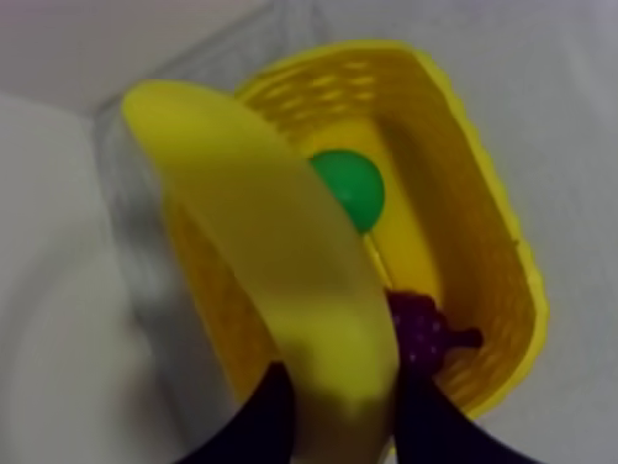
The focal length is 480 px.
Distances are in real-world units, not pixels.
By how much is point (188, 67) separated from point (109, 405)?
11.94 inches

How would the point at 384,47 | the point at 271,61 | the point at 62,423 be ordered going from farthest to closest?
the point at 271,61, the point at 62,423, the point at 384,47

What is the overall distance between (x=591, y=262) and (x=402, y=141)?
0.560 feet

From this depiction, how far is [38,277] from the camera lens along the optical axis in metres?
0.33

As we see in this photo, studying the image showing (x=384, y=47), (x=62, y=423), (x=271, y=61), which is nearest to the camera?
(x=384, y=47)

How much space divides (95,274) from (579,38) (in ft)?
1.47

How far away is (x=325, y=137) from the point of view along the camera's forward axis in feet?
1.16

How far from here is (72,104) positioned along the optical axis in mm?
405

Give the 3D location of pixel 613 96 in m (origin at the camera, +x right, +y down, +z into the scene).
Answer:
(0.231, -0.105, 0.300)

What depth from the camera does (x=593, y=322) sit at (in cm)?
31.3

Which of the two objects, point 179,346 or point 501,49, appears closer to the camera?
point 501,49

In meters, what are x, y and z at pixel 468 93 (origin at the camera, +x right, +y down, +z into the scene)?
(0.120, -0.106, 0.338)

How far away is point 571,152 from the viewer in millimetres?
314

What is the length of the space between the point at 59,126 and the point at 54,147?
0.080 feet

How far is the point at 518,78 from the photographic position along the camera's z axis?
0.32m

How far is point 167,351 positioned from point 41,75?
27.3 centimetres

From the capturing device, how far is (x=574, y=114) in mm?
311

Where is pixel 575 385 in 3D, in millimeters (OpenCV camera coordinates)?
(209, 121, 319)

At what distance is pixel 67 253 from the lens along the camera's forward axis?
14.45 inches

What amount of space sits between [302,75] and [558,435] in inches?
13.17

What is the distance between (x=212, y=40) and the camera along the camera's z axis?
0.40 m

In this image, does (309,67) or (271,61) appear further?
(271,61)
